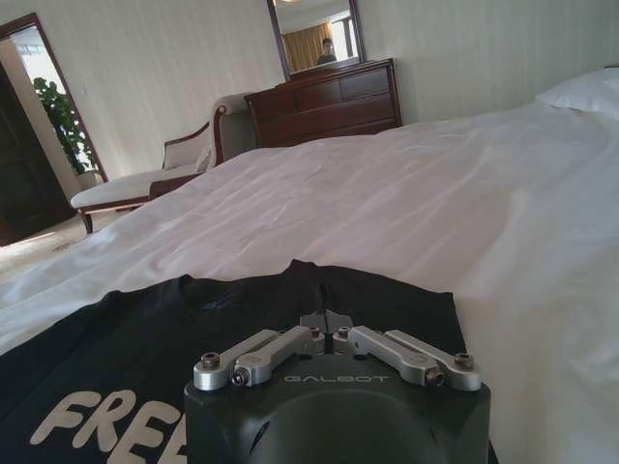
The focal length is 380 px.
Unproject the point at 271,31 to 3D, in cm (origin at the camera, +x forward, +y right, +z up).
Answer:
(314.0, -28.1, 170.1)

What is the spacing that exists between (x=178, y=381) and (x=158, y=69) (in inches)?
150.93

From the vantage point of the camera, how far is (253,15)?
10.258 feet

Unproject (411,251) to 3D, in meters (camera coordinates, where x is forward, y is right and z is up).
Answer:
(0.461, 0.130, -0.020)

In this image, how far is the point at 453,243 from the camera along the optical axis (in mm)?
457

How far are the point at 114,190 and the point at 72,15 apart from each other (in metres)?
1.751

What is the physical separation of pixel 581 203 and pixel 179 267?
21.94 inches

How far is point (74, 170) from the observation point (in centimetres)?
493.6

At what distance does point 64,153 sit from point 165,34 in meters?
2.290

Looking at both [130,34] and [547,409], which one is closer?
[547,409]

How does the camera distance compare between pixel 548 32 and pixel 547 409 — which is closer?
pixel 547 409

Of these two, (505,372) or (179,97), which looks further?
(179,97)

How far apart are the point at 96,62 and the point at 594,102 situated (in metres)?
4.126

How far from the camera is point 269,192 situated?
861 millimetres

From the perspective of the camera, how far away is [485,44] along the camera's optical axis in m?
2.802

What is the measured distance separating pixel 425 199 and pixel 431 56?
9.164 ft

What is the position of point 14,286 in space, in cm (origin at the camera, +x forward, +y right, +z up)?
(64.0, -49.4, -8.8)

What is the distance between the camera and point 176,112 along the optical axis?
3.662 meters

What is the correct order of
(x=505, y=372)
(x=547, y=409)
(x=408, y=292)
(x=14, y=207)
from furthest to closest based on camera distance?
(x=14, y=207)
(x=408, y=292)
(x=505, y=372)
(x=547, y=409)

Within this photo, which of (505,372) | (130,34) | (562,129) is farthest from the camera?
(130,34)

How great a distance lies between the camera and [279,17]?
305.8 cm

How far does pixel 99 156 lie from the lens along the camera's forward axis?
13.435ft

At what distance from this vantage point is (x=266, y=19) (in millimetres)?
3117
